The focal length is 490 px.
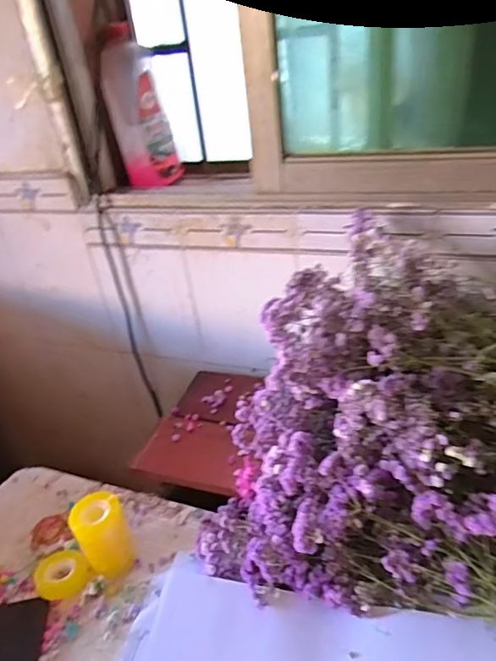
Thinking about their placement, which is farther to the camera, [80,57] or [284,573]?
[80,57]

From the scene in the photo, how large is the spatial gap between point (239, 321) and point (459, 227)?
0.384m

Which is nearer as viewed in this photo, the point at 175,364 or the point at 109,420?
the point at 175,364

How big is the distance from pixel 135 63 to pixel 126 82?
37mm

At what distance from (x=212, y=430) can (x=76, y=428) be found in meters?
0.702

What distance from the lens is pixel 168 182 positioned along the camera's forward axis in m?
1.003

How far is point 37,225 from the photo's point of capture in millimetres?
947

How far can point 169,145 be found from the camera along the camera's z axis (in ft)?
3.241

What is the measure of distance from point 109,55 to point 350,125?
0.460m

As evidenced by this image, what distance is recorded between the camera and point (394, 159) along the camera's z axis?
2.258 ft

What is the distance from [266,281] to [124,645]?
21.17 inches

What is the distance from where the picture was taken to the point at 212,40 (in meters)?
0.963

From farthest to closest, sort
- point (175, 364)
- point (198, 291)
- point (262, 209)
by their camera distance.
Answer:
point (175, 364) > point (198, 291) > point (262, 209)

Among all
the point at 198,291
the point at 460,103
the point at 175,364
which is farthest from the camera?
the point at 175,364

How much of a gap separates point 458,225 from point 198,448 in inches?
20.69

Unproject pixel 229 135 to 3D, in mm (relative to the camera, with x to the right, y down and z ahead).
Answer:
(-39, -419, 1053)

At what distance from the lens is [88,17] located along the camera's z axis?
2.863ft

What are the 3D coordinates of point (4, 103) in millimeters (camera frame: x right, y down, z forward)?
(-415, -387, 836)

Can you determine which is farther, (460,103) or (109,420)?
(109,420)

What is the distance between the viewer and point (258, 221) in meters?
0.782

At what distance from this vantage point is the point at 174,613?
522mm

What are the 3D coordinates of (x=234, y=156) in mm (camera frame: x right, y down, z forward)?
(-30, -378, 1066)

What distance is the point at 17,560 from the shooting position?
2.138 feet
